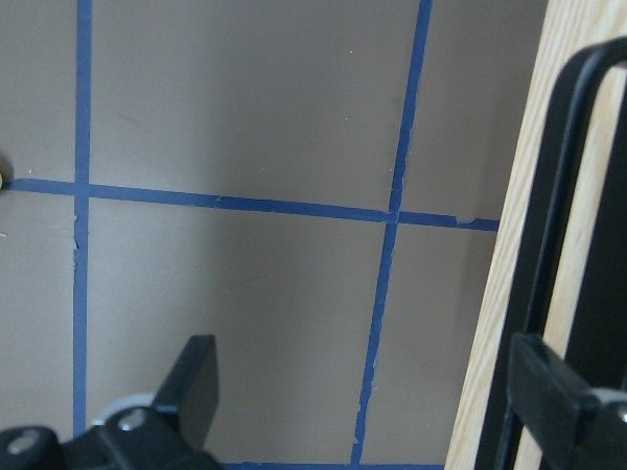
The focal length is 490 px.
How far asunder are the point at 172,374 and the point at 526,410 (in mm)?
93

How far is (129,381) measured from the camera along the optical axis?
1.322 feet

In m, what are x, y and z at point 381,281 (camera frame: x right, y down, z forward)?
(0.057, 0.038, 0.403)

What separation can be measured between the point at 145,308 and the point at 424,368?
24.0 centimetres

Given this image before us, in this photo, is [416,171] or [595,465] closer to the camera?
[595,465]

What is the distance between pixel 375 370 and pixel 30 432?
353 mm

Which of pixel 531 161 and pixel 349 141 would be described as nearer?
pixel 531 161

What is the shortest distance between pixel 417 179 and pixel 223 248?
0.16 metres

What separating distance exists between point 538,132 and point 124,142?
10.85 inches

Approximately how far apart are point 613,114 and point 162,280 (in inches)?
12.49

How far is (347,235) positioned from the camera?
39.0 centimetres

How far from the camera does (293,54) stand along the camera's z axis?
35.3cm

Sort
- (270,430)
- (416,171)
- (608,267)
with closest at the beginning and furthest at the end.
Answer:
(608,267) < (416,171) < (270,430)

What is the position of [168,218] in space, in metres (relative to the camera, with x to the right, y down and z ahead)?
(-0.109, -0.012, 0.373)

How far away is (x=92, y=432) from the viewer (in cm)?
10.2

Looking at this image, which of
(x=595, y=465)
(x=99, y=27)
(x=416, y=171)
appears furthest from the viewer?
(x=416, y=171)

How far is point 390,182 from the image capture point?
0.38 m

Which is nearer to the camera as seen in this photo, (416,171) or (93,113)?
(93,113)

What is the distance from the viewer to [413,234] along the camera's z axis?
395mm

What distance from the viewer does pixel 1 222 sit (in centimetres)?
36.2

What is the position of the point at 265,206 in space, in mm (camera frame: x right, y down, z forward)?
(-37, -22, 378)

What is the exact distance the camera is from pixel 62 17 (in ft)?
1.09

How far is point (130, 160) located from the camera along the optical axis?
0.36m
